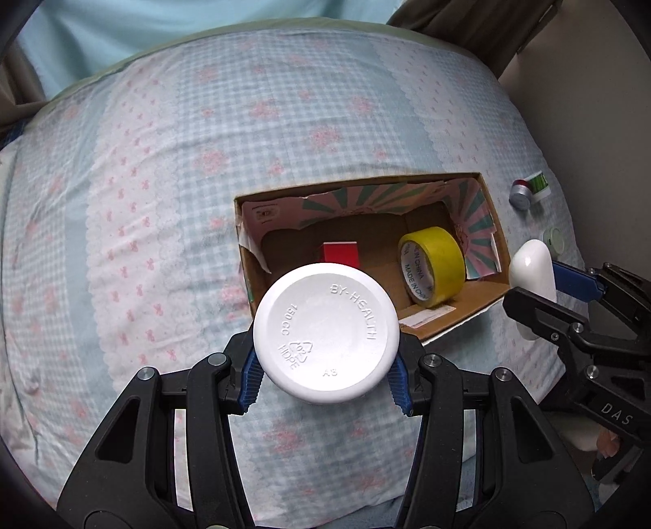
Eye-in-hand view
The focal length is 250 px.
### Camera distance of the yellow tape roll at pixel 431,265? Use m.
0.255 m.

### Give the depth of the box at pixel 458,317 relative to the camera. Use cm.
23.9 cm.

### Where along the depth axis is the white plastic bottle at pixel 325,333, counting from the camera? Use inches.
3.2 in.

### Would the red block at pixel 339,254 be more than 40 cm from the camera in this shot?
Nope.

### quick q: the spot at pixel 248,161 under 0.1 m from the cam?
Nope.

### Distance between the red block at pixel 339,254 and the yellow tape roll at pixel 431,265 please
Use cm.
10.3 cm.

